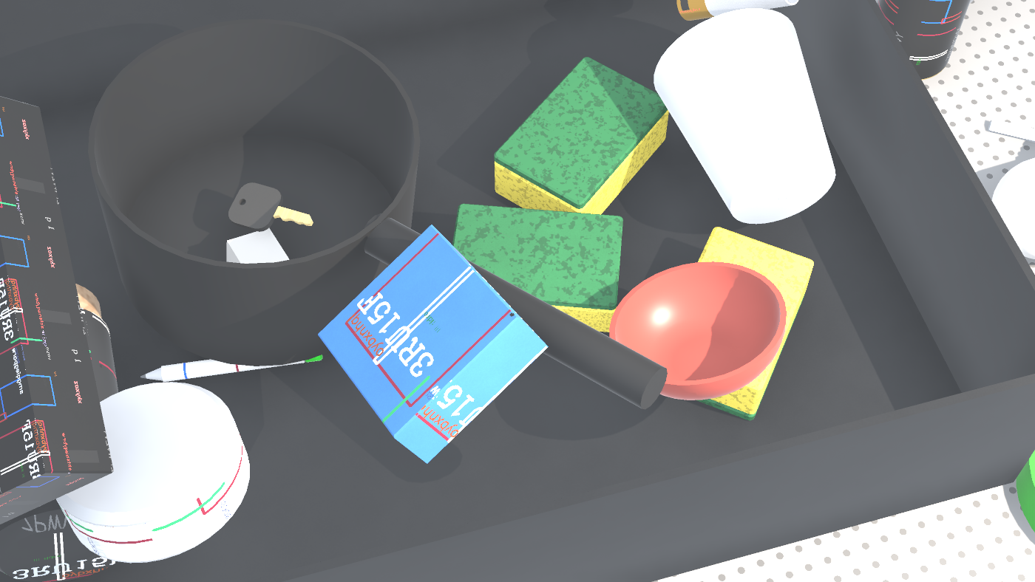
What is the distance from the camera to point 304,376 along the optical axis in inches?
30.93

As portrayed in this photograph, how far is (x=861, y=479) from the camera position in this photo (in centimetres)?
68.7

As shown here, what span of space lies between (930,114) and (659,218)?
6.84 inches

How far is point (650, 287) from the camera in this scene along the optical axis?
0.751 metres

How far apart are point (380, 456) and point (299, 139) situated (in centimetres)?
21.6

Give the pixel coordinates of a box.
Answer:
[430, 344]

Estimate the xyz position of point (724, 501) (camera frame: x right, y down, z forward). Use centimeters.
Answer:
(9.6, 9.7, 66.1)

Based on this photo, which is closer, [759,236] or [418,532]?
[418,532]

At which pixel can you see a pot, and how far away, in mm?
(322, 167), 852 mm

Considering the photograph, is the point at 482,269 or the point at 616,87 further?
the point at 616,87

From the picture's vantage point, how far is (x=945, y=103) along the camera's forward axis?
0.894 meters

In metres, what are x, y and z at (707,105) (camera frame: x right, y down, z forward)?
(0.103, -0.101, 0.778)

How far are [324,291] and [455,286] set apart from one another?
0.100 m

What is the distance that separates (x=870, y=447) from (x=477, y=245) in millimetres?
251

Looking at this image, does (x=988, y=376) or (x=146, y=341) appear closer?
(x=988, y=376)

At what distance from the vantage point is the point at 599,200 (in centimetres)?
82.7

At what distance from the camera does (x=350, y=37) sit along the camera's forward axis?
0.911m

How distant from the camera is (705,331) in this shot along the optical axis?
75.1 cm

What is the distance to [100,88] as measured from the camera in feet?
2.912
